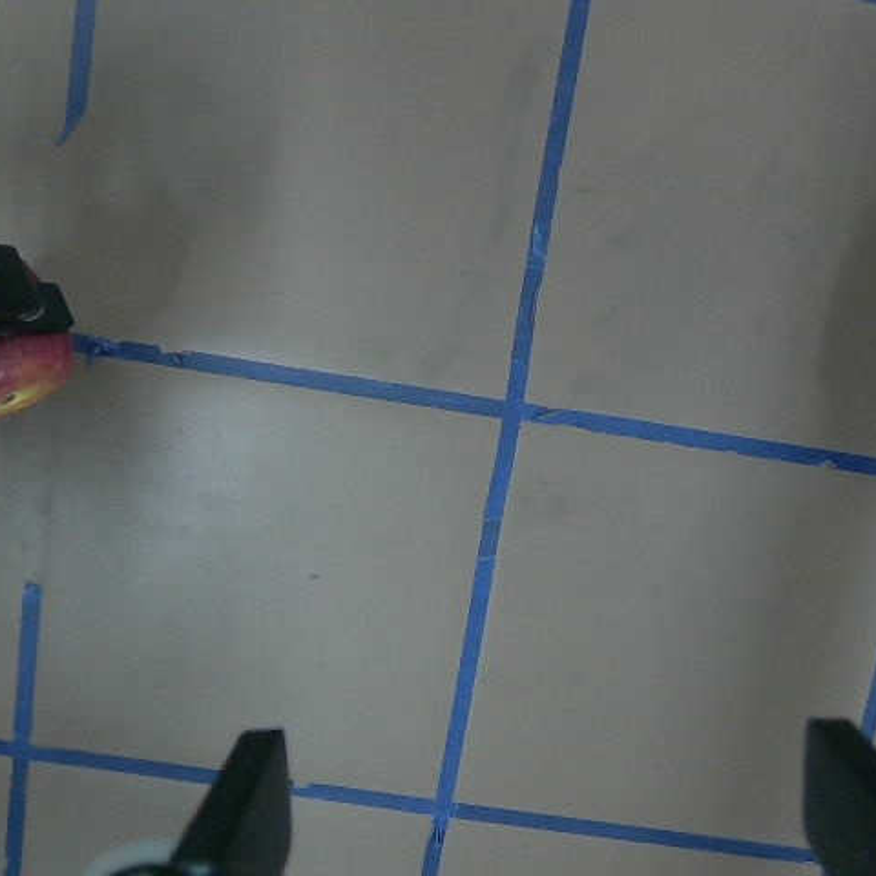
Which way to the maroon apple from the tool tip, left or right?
Left.
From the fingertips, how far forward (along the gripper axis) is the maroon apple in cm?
21.5 centimeters.
